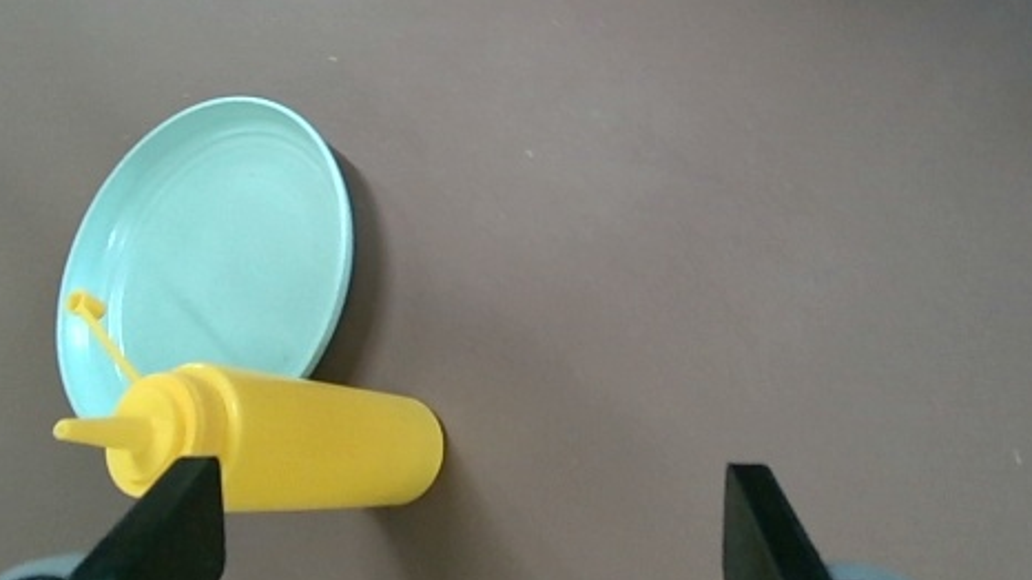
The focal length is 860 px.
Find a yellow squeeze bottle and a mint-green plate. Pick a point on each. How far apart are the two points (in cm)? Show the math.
Yellow squeeze bottle: at (277, 446), depth ~ 28.8 cm
Mint-green plate: at (211, 246), depth ~ 47.7 cm
Gap across the image ~ 10.7 cm
Depth gap = 47.7 - 28.8 = 18.9 cm
Distance = sqrt(gap across the image**2 + depth gap**2) = sqrt(10.7**2 + 18.9**2) = 21.7 cm
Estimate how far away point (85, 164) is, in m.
0.554
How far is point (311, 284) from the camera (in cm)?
43.3
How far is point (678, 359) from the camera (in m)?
0.356
